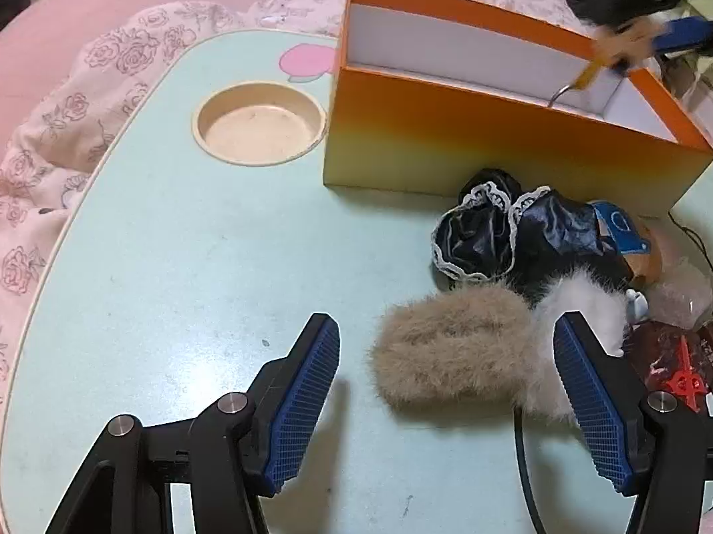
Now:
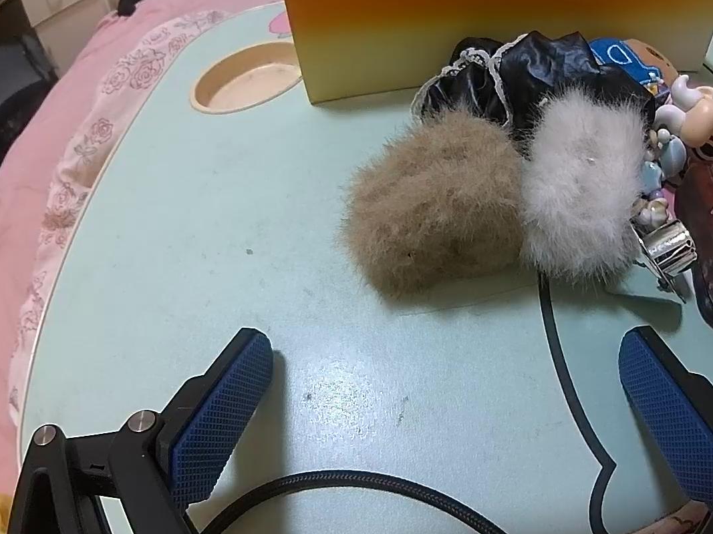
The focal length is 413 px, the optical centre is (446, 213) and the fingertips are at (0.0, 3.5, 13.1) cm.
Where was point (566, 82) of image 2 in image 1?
[574, 257]
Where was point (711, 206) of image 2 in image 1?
[652, 361]
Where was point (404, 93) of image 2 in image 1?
[415, 199]
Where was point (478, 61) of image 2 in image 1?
[499, 204]
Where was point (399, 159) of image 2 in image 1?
[438, 313]
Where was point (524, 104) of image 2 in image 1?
[529, 258]
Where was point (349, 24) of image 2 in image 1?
[391, 130]
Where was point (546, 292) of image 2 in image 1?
[519, 418]
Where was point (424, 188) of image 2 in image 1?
[466, 353]
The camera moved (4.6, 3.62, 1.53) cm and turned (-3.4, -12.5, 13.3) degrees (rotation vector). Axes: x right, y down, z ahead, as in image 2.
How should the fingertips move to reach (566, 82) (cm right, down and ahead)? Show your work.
In image 1: (574, 257)
Lens distortion: small
With the camera's turn undone = (574, 257) rotated by (3.4, 12.5, -13.3) degrees = (685, 191)
Shift in x = 685 − 566 = 119 px
Pixels from centre = 685 − 446 = 239 px
Depth = (focal length × move right − pixels from centre × move ahead) ÷ shift = (413 × 4.6 − 239 × 1.53) ÷ 119 = (1899.8 − 365.67) ÷ 119 = 1534.13 ÷ 119 = 12.9 cm
Right of the camera ≈ 4.0 cm
Down from the camera ≈ -4.4 cm
Offset = (right, down, depth) − fingertips = (4.0, -4.4, 12.9) − (0.0, 3.5, 13.1) = (4.0, -7.9, -0.2) cm
Is that point where the fingertips would close? no
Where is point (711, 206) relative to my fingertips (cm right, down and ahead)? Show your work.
In image 1: (652, 361)
Lens distortion: too large to triangulate
Depth by eye ≈ 11.6 cm
Right of the camera ≈ 8.8 cm
Down from the camera ≈ -0.2 cm
Offset = (right, down, depth) − fingertips = (8.8, -0.2, 11.6) − (0.0, 3.5, 13.1) = (8.8, -3.7, -1.5) cm
Is that point where the fingertips would close? no
